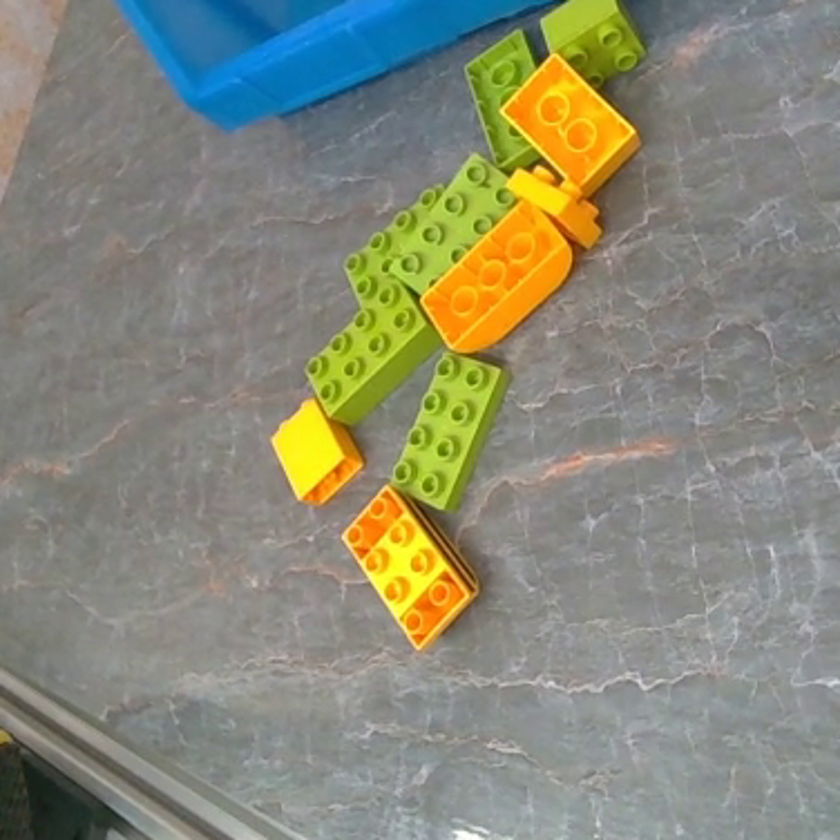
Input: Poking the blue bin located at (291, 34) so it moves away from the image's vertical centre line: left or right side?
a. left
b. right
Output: b.
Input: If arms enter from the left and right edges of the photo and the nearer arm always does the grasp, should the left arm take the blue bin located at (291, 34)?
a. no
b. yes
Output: b.
